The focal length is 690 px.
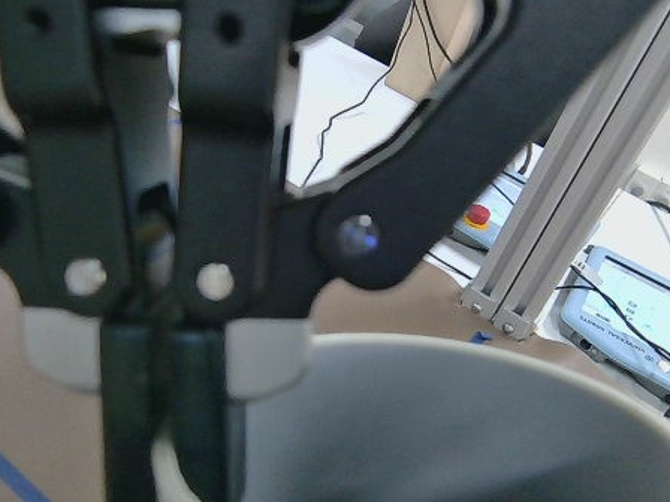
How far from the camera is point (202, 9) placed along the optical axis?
0.271 ft

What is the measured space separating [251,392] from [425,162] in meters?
0.04

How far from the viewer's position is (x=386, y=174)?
88mm

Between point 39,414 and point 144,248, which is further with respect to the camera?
point 39,414

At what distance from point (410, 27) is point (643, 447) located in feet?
3.91

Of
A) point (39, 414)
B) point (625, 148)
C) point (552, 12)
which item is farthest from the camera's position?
point (625, 148)

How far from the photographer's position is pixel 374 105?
3.991 ft

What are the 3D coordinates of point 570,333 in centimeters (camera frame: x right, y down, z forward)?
(27.6, 9.7, 80.9)

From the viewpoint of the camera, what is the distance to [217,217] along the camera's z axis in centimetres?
9.2

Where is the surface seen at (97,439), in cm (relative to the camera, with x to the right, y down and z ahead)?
(-14.5, 11.5, 41.9)

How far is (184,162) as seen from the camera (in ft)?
0.30

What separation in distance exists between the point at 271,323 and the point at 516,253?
1.661ft

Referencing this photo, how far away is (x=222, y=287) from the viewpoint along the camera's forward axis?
0.09m

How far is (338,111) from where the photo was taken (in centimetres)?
115.2

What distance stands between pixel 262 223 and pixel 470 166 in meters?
0.03

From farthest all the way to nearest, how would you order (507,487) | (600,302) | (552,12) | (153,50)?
1. (600,302)
2. (507,487)
3. (153,50)
4. (552,12)

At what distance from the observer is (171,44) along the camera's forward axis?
0.10 metres

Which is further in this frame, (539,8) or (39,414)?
(39,414)

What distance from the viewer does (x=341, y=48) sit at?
1402 mm

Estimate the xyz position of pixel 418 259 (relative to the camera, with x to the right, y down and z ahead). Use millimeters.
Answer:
(11, 1, 91)

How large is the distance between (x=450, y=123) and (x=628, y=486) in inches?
3.05

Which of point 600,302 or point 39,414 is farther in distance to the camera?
point 600,302

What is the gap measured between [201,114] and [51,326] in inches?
1.55
